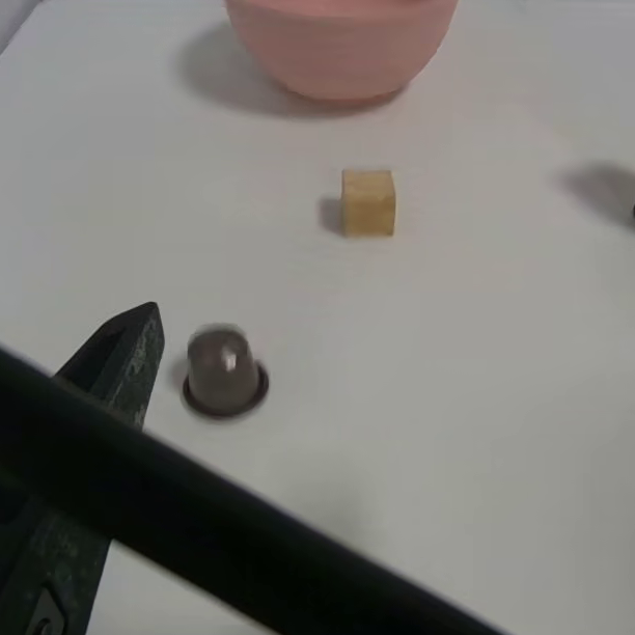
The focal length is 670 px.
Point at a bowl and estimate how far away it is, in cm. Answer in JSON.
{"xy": [341, 21], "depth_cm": 35.0}
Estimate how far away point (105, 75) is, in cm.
45.3
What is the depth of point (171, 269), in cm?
32.5
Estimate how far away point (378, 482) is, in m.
0.25
